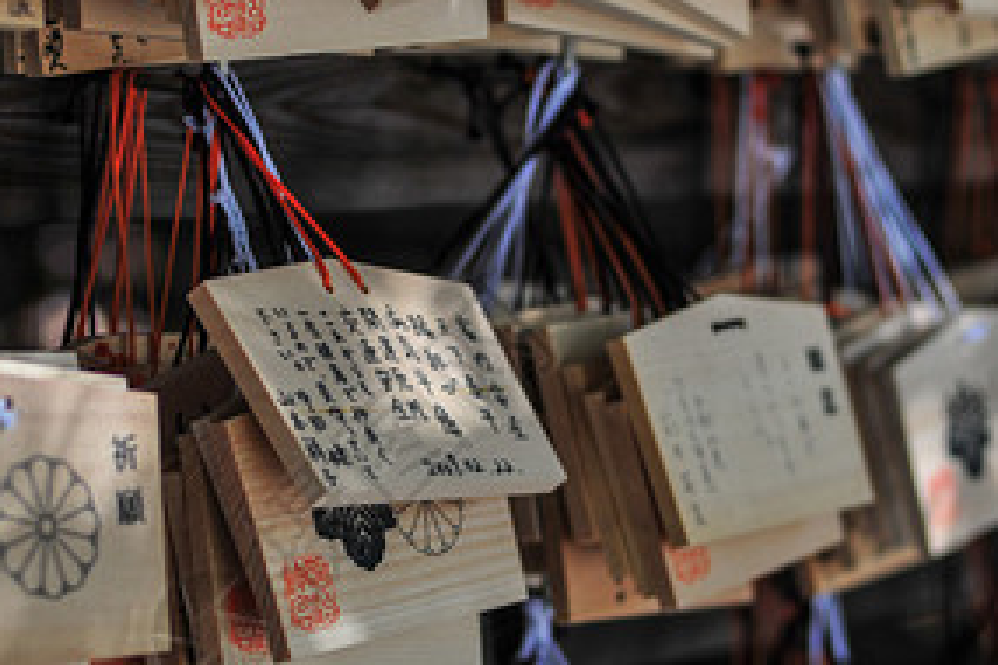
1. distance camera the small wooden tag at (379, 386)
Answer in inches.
roughly 39.3 inches
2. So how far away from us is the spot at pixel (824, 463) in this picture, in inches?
roughly 45.5 inches
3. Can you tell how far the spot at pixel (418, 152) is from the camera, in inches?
roughly 49.2 inches
